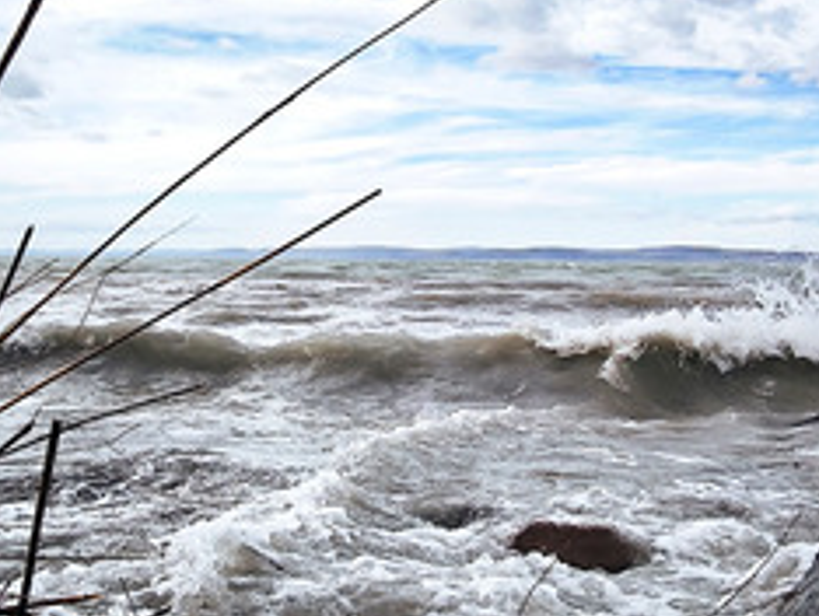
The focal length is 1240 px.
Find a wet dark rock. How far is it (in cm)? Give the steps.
Pixel: (582, 544)
Opposite edges: (512, 537), (649, 554)
Size in pixels = √((649 − 512)² + (554 − 537)²) = 138 px
Physical size ≈ 50.0 cm
Depth = focal length × physical size / size in pixels = 1240 × 50.0 / 138 = 449.3 cm
